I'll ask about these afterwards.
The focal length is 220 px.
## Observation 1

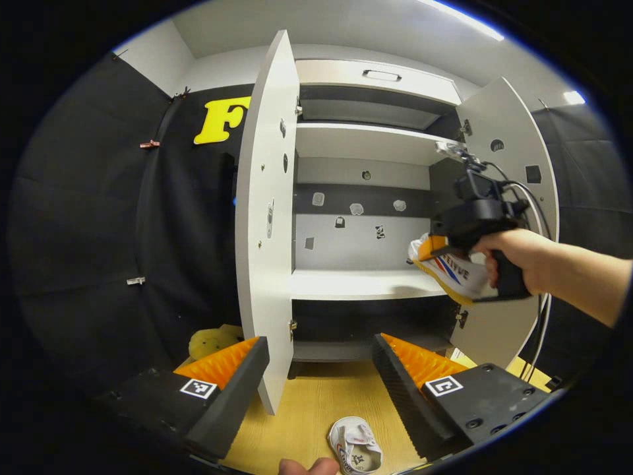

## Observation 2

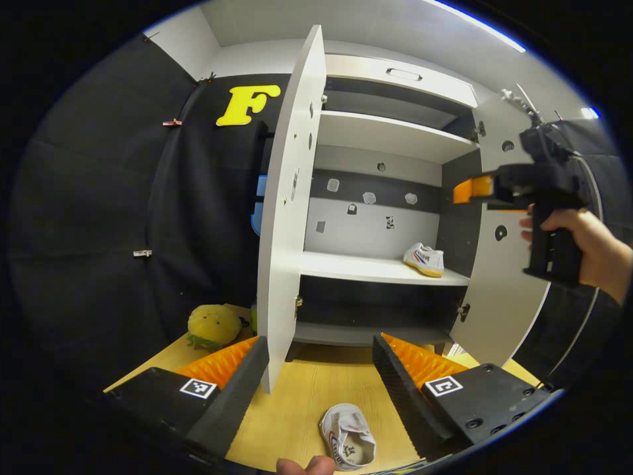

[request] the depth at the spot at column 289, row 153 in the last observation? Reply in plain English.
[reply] Depth: 237 mm.
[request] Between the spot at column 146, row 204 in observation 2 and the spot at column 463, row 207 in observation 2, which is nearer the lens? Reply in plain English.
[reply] The spot at column 463, row 207 in observation 2 is closer to the camera.
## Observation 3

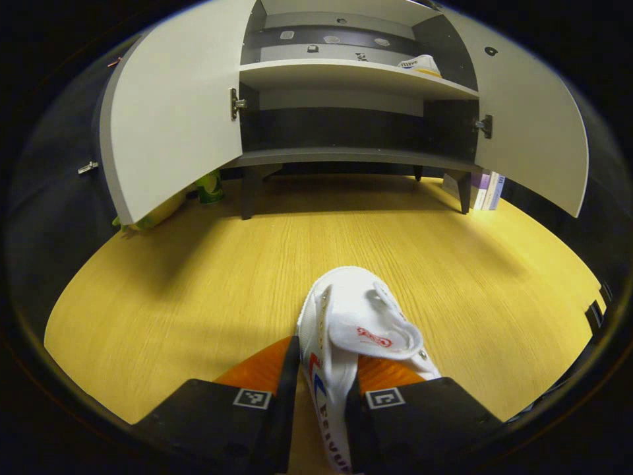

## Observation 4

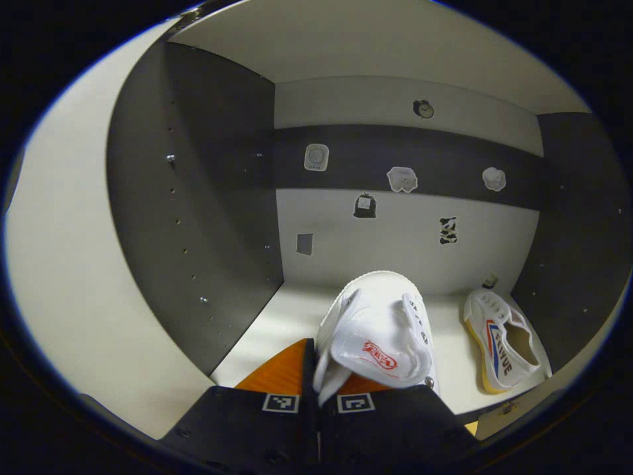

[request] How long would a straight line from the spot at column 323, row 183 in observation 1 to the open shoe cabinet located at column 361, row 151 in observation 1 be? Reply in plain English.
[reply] Straight line: 176 mm.
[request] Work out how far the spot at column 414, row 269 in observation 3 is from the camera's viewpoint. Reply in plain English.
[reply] Estimated at 256 mm.
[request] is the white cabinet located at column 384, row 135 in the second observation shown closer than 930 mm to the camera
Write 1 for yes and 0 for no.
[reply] 1
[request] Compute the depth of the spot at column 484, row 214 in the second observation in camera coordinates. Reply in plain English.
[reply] I'd estimate 420 mm.
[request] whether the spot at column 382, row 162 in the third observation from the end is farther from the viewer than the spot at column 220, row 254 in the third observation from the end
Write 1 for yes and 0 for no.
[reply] 0
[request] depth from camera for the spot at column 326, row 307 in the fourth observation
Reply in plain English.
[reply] Estimated at 346 mm.
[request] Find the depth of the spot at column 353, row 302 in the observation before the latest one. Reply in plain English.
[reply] 169 mm, roughly.
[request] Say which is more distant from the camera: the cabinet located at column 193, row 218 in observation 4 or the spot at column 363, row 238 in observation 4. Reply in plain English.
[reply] It would be the spot at column 363, row 238 in observation 4.
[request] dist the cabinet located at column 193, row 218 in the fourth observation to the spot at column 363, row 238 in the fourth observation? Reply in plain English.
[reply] Approximately 246 mm.
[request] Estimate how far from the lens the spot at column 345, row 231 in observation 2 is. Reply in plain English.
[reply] I'd say 735 mm.
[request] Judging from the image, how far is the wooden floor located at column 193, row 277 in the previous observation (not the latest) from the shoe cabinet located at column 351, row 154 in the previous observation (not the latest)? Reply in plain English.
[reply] Looks like 306 mm.
